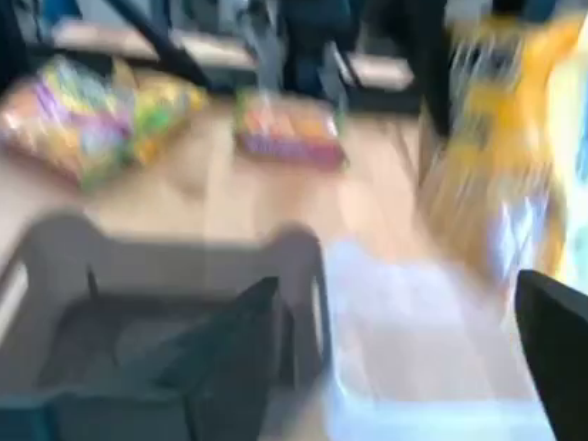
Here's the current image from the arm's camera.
Find the depth of the spot at pixel (x=29, y=312).
(A) 323 millimetres
(B) 580 millimetres
(C) 100 millimetres
(D) 179 millimetres
(A)
The spot at pixel (x=59, y=113) further away than the spot at pixel (x=453, y=141)?
(A) Yes
(B) No
(A)
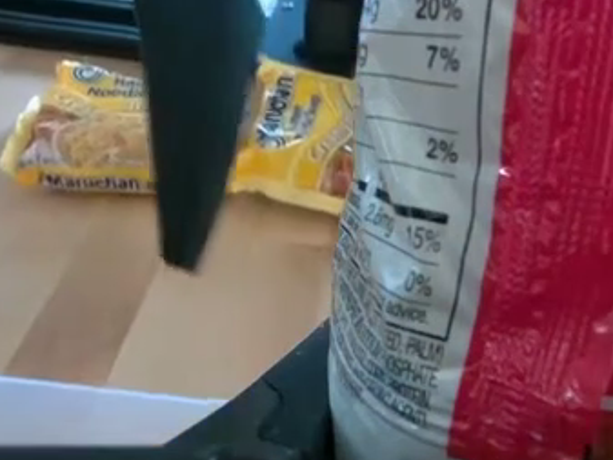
Find the depth of the spot at pixel (x=57, y=304).
(A) 212 millimetres
(B) 324 millimetres
(C) 494 millimetres
(B)
The spot at pixel (x=361, y=215) further away than the spot at pixel (x=277, y=155)?
(A) Yes
(B) No
(B)
